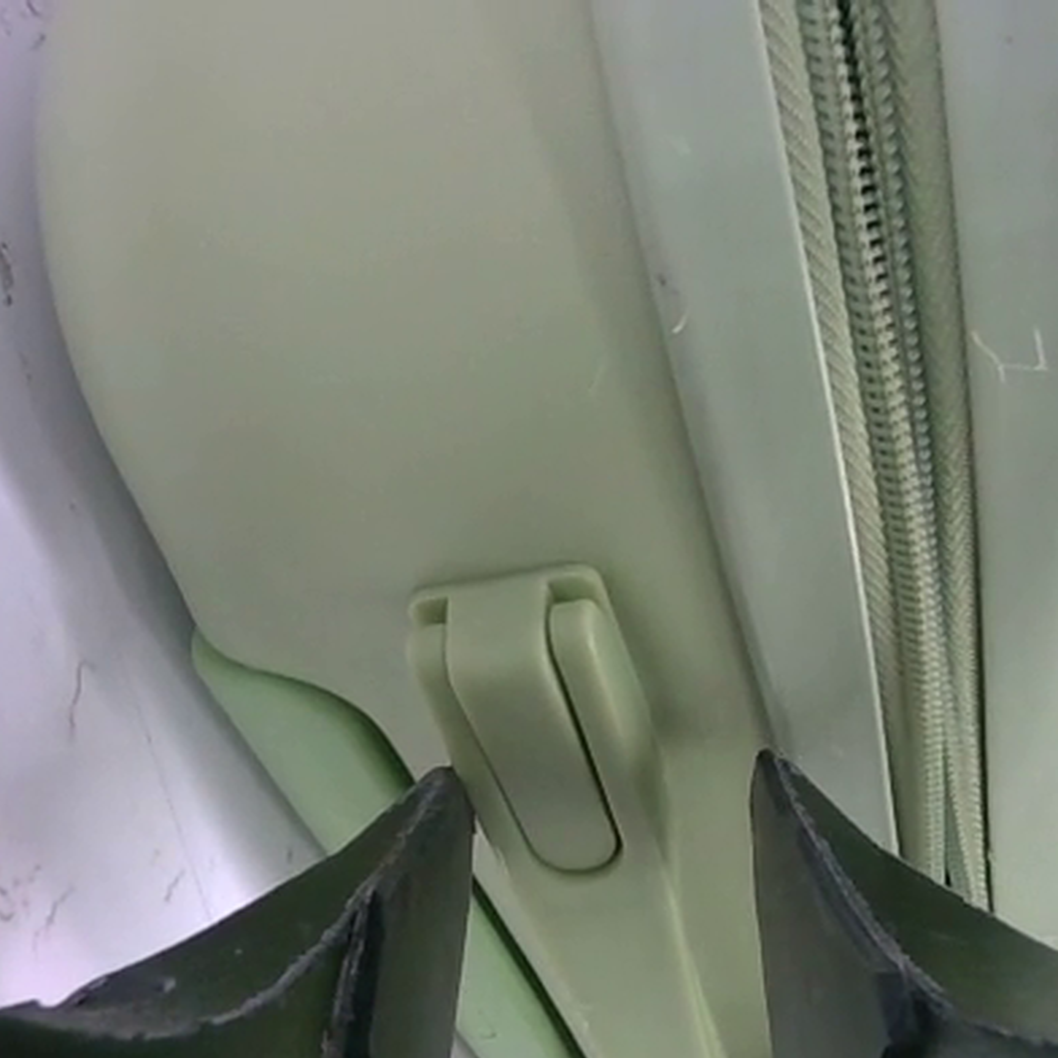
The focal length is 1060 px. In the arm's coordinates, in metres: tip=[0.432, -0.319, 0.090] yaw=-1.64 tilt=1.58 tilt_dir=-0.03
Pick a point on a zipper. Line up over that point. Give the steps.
Zipper: at (856, 68)
Spot straight below the gripper: (611, 783)
Error right in the picture ~ -0.075 m (measured in the arm's xy plane; from this camera angle, the point appears right of the landing spot)
Error up in the picture ~ 0.021 m
Picture right, in the arm's axes = (cos(yaw), sin(yaw)) = (cos(-1.64), sin(-1.64)) = (-0.069, -0.998)
Picture up, in the arm's axes = (-sin(yaw), cos(yaw)) = (0.998, -0.069)
Move = error right * picture right + error up * picture up = -0.075 * (-0.069, -0.998) + 0.021 * (0.998, -0.069) = (0.026, 0.073) m
Goal = tip + move = (0.432, -0.319) + (0.026, 0.073) = (0.458, -0.246) m
Length of the move = sqrt(0.026**2 + 0.073**2) = 0.077 m
Lined up before the move (within 0.02 m)? 0.077 >= 0.02, so no
